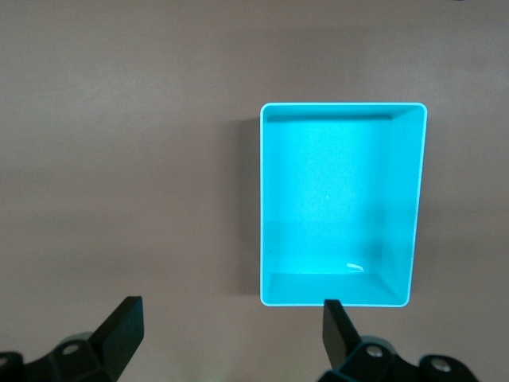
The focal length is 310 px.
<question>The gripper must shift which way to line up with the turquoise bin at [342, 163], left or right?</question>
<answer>Right</answer>
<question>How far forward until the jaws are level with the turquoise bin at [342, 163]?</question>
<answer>Approximately 39.1 cm</answer>
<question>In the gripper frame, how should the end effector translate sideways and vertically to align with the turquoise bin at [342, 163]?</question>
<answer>16.7 cm right; 6.6 cm up</answer>
